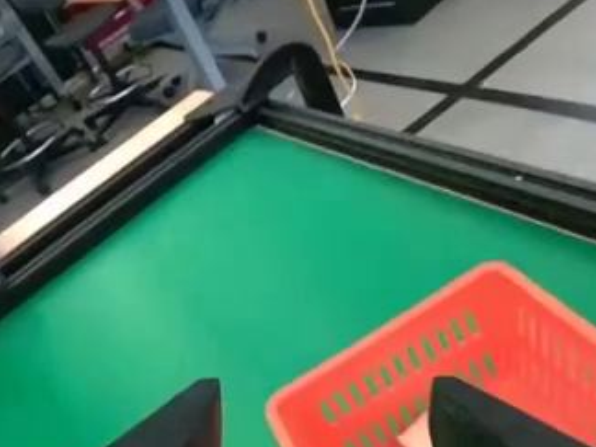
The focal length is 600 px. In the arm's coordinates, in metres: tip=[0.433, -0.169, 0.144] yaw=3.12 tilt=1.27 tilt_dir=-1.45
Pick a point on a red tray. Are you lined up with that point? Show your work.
Red tray: pixel (539, 398)
Going straight down, the gripper lands: below the image
Gap right in the image ≈ 0.048 m
Gap up in the image ≈ 0.086 m
Image right, in the arm's axes = (cos(yaw), sin(yaw)) = (cos(3.12), sin(3.12)) = (-1.000, 0.022)
Image up, in the arm's axes = (-sin(yaw), cos(yaw)) = (-0.022, -1.000)
Move = gap right · image right + gap up · image up = 0.048 · (-1.000, 0.022) + 0.086 · (-0.022, -1.000) = (-0.050, -0.085) m
Goal = tip + move = (0.433, -0.169) + (-0.050, -0.085) = (0.383, -0.254) m
Distance to move = √((-0.050)² + (-0.085)²) = 0.099 m
Lined up (within 0.02 m)? 0.099 ≥ 0.02, so no
